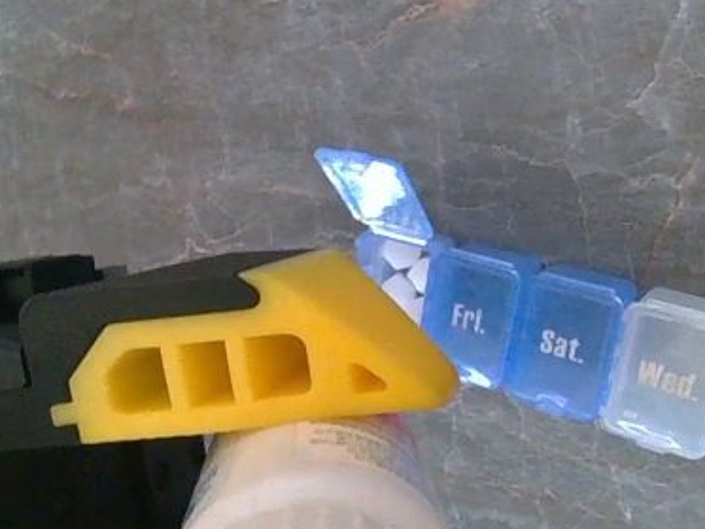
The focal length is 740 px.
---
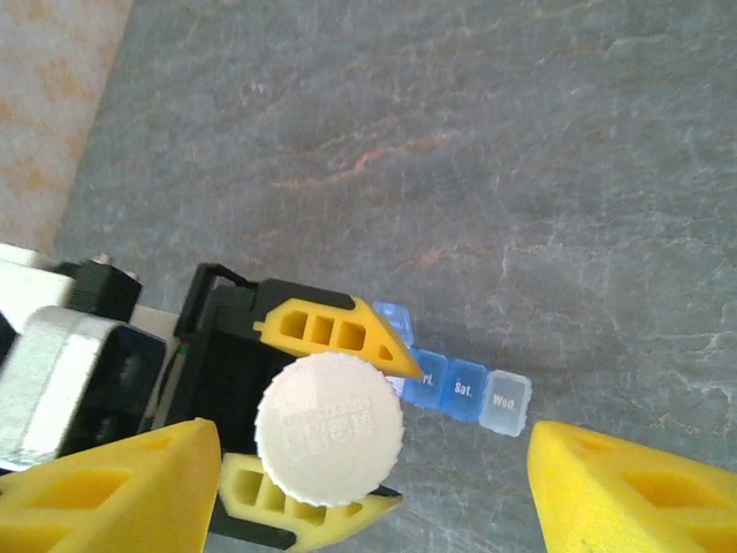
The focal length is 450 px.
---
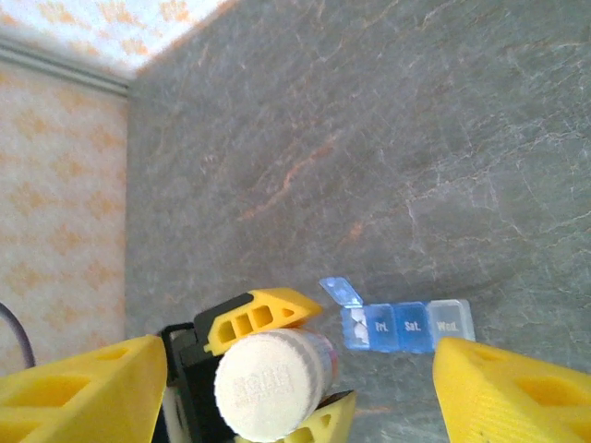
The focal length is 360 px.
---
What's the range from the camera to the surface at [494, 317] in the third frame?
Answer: The z-distance from the camera to the surface at [494, 317] in the third frame is 0.277 m.
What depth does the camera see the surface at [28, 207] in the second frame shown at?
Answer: The z-distance from the camera to the surface at [28, 207] in the second frame shown is 0.635 m.
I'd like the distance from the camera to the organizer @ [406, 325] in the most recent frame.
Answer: From the lens, the organizer @ [406, 325] in the most recent frame is about 0.299 m away.
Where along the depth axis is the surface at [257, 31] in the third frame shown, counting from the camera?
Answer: The distance from the camera to the surface at [257, 31] in the third frame shown is 0.485 m.
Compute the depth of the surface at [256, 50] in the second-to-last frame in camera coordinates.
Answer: The camera sees the surface at [256, 50] in the second-to-last frame at a depth of 0.497 m.
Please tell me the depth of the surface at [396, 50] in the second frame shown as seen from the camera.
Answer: The z-distance from the camera to the surface at [396, 50] in the second frame shown is 0.413 m.
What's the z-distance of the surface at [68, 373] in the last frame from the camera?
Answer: Measured from the camera, the surface at [68, 373] in the last frame is 0.070 m away.
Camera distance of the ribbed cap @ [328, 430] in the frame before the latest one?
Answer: The ribbed cap @ [328, 430] in the frame before the latest one has a depth from the camera of 0.124 m.
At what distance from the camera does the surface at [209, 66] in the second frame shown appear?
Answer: The range from the camera to the surface at [209, 66] in the second frame shown is 0.530 m.
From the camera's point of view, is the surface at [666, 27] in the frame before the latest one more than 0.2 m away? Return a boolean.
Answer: True
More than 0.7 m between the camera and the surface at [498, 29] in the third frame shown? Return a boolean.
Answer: False
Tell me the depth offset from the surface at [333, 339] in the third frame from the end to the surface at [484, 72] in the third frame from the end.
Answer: How much farther the surface at [484, 72] in the third frame from the end is than the surface at [333, 339] in the third frame from the end from the camera: 0.112 m.
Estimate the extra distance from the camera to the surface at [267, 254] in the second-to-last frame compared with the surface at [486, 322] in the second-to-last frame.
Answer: Relative to the surface at [486, 322] in the second-to-last frame, the surface at [267, 254] in the second-to-last frame is further back by 0.106 m.
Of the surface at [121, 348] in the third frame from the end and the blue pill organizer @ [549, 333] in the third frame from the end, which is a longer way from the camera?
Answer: Out of the surface at [121, 348] in the third frame from the end and the blue pill organizer @ [549, 333] in the third frame from the end, the one further from the camera is the blue pill organizer @ [549, 333] in the third frame from the end.
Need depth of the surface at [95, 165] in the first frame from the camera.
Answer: The surface at [95, 165] in the first frame is at a depth of 0.338 m.
